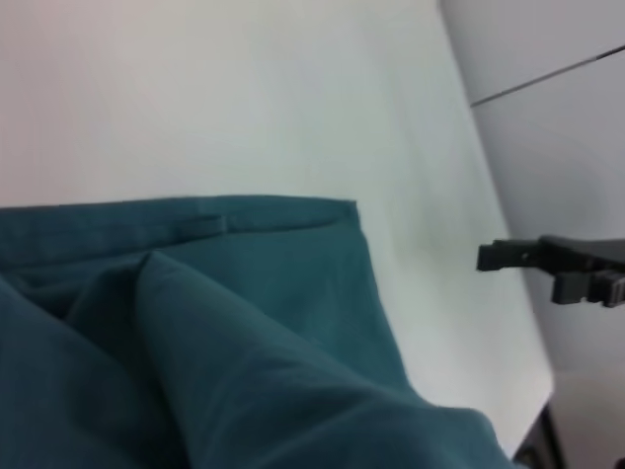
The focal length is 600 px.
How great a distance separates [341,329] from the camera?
410 mm

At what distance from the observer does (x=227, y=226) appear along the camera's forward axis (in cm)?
34.8

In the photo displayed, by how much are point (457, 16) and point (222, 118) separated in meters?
0.57

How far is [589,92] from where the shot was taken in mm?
763

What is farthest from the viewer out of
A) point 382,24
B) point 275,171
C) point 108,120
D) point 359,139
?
point 382,24

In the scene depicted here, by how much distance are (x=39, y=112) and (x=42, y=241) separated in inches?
2.42

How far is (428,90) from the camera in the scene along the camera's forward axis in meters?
0.70

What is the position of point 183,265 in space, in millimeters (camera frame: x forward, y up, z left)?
(283, -14, 61)

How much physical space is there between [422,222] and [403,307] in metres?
0.11

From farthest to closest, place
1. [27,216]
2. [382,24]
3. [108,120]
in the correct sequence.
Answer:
1. [382,24]
2. [108,120]
3. [27,216]

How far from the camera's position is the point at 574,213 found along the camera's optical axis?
0.80m

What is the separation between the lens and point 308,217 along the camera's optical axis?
1.370 ft

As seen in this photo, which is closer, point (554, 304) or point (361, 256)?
point (361, 256)

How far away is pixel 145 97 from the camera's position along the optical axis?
0.33 meters

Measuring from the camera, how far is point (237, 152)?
1.255 ft

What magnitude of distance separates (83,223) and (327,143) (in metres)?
0.24

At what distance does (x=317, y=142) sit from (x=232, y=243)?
0.15 meters

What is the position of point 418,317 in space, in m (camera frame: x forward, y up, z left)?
(0.526, -0.072, -0.092)

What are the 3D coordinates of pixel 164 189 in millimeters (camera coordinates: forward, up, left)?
(323, 24, 80)

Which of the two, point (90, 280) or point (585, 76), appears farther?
point (585, 76)

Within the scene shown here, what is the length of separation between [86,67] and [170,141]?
2.25 inches

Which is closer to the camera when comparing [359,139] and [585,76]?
[359,139]

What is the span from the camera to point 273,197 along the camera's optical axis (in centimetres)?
39.5
